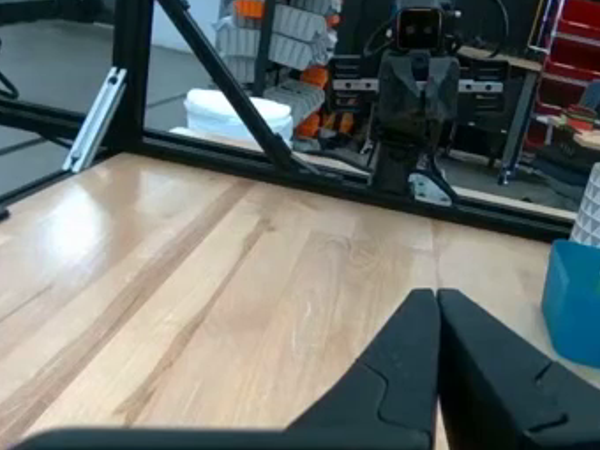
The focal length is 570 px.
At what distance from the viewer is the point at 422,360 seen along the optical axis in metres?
0.073

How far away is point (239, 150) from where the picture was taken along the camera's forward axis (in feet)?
2.656

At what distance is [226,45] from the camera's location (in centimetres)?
274.3

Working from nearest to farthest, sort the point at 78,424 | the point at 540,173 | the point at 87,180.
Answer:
the point at 78,424 < the point at 87,180 < the point at 540,173

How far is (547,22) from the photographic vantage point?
3713 millimetres

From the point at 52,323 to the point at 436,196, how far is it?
1.674 feet

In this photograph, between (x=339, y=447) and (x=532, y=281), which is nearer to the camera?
(x=339, y=447)

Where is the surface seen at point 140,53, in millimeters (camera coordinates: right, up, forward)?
(-198, 216, 746)

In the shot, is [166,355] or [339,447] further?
[166,355]

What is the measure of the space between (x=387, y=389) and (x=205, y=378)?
1.077 ft

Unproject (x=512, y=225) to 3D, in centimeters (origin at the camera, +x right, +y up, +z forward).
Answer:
(28.3, 0.0, 72.9)

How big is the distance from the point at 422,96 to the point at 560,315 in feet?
0.779

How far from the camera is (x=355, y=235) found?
2.135 feet

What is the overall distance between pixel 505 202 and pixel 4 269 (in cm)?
63.6

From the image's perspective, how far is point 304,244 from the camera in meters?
0.600

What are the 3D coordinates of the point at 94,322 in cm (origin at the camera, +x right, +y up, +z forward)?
(-14.0, -6.7, 41.9)

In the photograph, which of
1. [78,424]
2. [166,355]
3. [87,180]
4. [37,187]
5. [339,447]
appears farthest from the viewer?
[87,180]

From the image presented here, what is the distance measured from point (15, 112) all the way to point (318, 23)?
2101 millimetres

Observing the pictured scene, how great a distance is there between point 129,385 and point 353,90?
0.354 meters

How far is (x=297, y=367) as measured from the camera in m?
0.399

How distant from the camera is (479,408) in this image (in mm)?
72

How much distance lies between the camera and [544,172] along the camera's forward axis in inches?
123.97

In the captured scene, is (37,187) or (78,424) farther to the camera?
(37,187)
